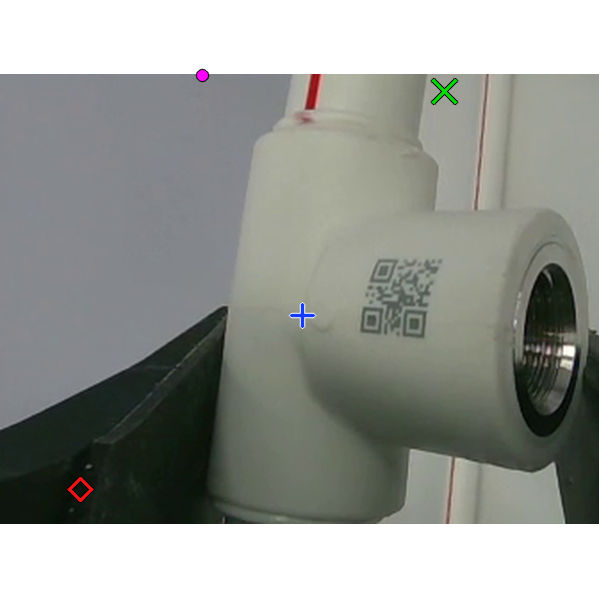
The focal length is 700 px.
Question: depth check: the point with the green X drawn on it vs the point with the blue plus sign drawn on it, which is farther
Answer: That would be the point with the green X drawn on it.

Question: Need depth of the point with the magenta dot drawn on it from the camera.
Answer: Around 51.5 cm.

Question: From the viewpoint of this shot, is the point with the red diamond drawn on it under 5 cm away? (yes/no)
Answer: No.

